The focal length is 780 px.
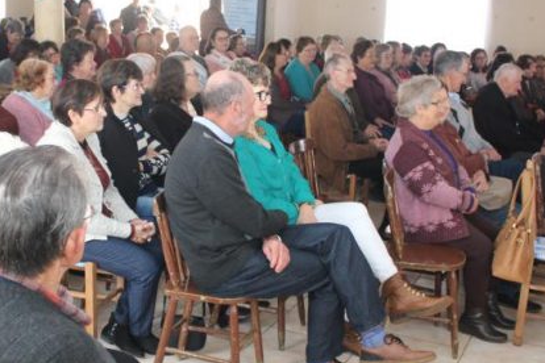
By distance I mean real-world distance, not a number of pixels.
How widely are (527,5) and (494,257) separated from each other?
7.63 metres

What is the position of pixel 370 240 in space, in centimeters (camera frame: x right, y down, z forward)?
(38, 23, 304)

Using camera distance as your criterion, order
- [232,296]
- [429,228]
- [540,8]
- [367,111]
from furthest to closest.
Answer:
[540,8]
[367,111]
[429,228]
[232,296]

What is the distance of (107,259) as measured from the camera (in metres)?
3.00

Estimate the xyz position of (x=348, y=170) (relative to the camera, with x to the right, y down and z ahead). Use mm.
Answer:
(507, -75, 5248)

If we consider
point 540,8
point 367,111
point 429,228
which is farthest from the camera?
point 540,8

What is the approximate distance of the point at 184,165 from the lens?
2.67 metres

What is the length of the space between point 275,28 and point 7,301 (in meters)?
10.6

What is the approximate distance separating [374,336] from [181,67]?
181 cm

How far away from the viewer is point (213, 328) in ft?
10.4

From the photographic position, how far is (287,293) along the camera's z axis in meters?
2.81

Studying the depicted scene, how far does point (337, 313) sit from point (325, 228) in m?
0.33

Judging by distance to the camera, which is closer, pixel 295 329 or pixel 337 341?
pixel 337 341

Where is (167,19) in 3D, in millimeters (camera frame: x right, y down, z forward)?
(-1678, -2604, 12399)

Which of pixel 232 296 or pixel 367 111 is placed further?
pixel 367 111

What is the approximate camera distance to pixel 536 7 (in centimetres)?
1020

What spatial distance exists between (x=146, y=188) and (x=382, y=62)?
377cm

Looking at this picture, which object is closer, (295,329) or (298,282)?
(298,282)

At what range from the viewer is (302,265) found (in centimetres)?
279

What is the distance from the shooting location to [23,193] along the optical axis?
1.28 meters

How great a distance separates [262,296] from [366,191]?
2.66 meters

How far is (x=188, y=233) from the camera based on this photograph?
2.70 metres

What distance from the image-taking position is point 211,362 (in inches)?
118
